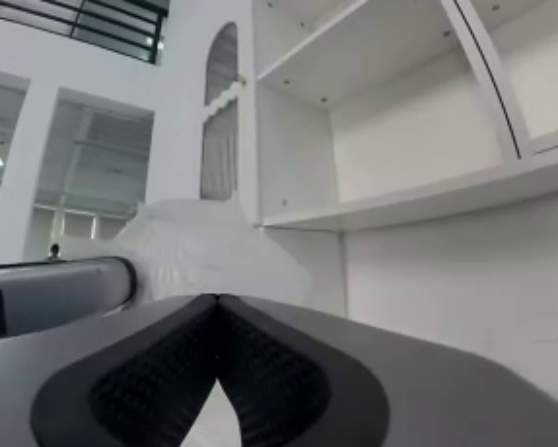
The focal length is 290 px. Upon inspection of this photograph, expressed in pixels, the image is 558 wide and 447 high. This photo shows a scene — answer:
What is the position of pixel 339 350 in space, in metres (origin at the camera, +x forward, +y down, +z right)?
(0.077, 0.033, 0.016)

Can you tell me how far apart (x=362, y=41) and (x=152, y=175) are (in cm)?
182.1

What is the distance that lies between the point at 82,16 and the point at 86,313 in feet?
10.56

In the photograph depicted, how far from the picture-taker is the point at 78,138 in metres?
2.61

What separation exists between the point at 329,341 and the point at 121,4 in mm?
3435

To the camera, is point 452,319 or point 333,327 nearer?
point 333,327

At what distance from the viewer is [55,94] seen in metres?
1.57

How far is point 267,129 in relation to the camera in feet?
1.96

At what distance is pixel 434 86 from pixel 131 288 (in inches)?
25.72

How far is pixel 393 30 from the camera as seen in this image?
457 mm

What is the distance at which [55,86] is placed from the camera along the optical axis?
5.147ft

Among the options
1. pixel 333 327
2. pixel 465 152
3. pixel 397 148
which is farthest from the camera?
pixel 397 148

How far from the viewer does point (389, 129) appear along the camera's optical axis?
63.3 cm

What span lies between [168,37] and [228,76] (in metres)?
2.10

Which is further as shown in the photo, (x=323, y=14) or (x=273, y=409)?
(x=323, y=14)

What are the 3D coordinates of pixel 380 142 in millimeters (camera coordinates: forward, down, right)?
(653, -174, 235)

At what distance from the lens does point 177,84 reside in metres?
1.75

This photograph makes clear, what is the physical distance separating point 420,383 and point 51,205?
671.7cm

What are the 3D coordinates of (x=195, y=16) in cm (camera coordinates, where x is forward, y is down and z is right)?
(165.0, -143.4, -55.1)

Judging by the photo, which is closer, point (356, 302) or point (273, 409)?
point (273, 409)

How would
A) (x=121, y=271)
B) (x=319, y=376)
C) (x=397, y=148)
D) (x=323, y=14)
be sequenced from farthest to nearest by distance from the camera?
(x=323, y=14)
(x=397, y=148)
(x=121, y=271)
(x=319, y=376)

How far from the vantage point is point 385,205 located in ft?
1.24

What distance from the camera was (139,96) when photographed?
203.0 centimetres
